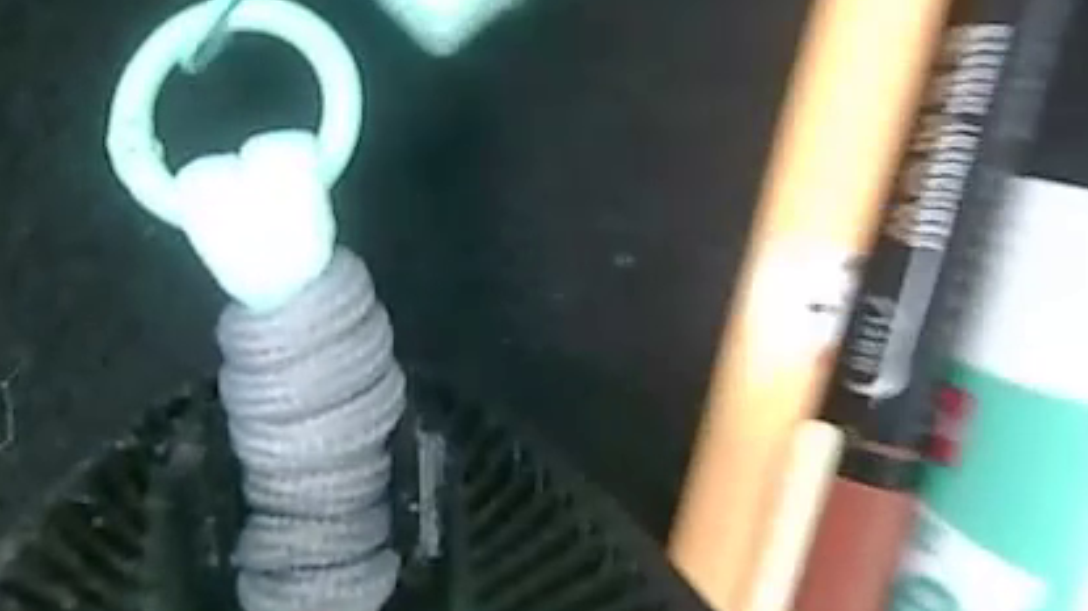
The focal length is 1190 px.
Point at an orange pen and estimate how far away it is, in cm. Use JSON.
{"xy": [863, 169], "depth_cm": 12.7}
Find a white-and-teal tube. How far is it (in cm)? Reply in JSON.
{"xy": [1008, 510], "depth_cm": 12.7}
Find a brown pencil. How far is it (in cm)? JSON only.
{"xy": [1018, 14], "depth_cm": 12.6}
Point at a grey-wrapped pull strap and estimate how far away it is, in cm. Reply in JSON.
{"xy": [315, 405], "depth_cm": 12.0}
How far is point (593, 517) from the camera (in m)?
0.107
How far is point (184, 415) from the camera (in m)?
0.123
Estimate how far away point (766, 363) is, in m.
0.129
